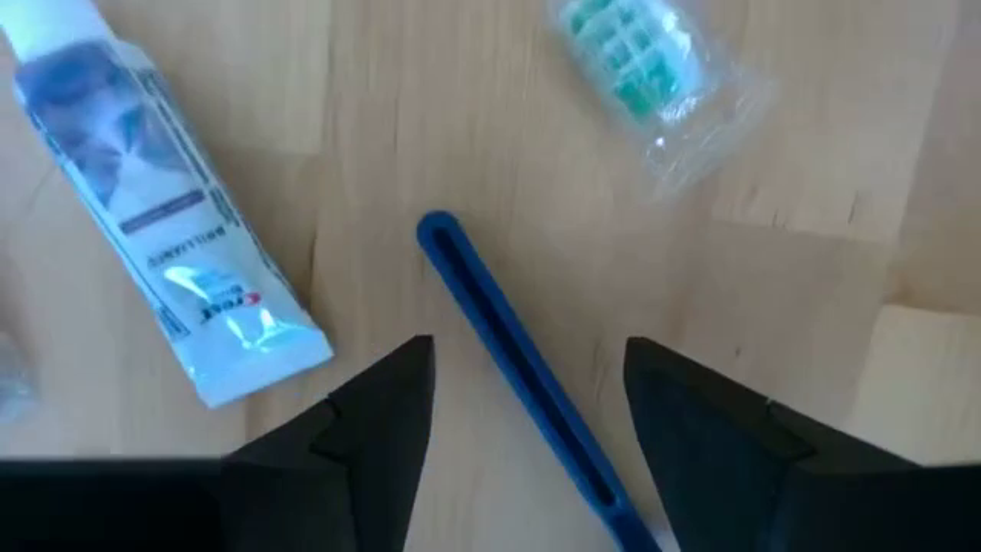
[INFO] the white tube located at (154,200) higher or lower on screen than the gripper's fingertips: higher
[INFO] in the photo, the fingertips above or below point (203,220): below
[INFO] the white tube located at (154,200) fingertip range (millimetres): 88
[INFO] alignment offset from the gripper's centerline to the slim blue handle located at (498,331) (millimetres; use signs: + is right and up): (-8, 1)
